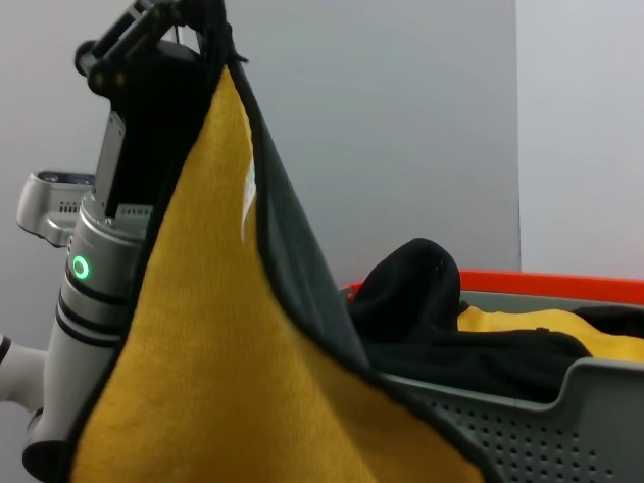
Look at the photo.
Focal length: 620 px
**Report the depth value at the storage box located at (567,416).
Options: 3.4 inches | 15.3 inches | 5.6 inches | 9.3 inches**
15.3 inches

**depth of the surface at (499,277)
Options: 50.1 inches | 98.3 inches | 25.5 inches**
25.5 inches

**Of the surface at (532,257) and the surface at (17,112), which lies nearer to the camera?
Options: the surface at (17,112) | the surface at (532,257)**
the surface at (17,112)

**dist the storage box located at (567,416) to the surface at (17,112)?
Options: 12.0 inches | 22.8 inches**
22.8 inches

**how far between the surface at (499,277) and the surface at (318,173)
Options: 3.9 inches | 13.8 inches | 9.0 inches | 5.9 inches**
9.0 inches

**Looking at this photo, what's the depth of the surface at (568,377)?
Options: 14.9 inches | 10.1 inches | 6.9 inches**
14.9 inches

